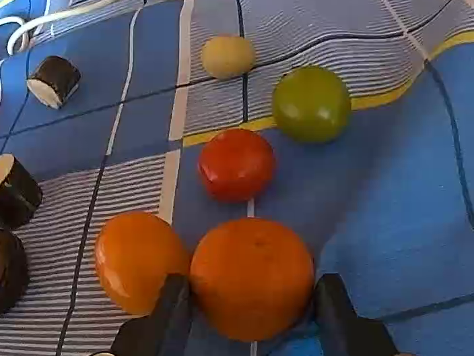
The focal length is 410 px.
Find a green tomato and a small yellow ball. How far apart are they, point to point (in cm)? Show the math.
Green tomato: at (310, 104), depth ≈ 16.2 cm
Small yellow ball: at (228, 55), depth ≈ 21.3 cm
Difference across the image ≈ 5.0 cm
Depth difference = 21.3 - 16.2 = 5.1 cm
Straight-line distance = √(difference across the image² + depth difference²) = √(5.0² + 5.1²) = 7.1 cm
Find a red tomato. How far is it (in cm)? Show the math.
Position in the image: (236, 163)
Opposite edges: (202, 183), (272, 148)
Size in the image = √((272 - 202)² + (183 - 148)²) = 78 px
Real size ≈ 3.0 cm
Distance from the camera = focal length · real size / size in the image = 410 · 3.0 / 78 = 15.8 cm
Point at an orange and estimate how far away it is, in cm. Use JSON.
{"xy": [252, 276], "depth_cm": 10.9}
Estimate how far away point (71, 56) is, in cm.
28.3
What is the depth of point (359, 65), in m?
0.20
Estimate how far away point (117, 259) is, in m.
0.14
